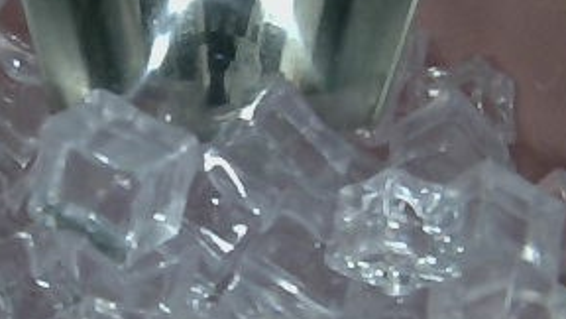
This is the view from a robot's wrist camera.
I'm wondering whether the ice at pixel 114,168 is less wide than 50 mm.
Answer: yep
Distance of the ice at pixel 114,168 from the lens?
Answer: The depth is 182 mm.
